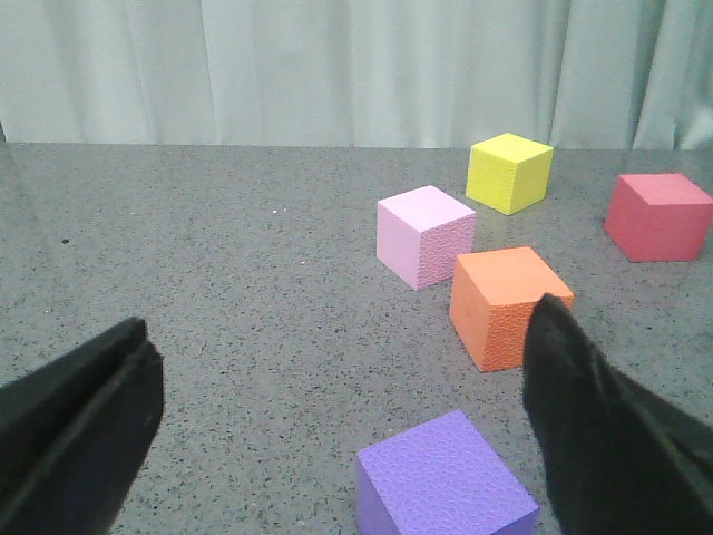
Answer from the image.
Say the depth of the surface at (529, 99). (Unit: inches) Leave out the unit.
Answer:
27.5
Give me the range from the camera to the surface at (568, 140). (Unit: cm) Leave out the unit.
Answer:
72.3
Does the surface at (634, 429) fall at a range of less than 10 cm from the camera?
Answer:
yes
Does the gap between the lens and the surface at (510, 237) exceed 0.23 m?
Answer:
yes
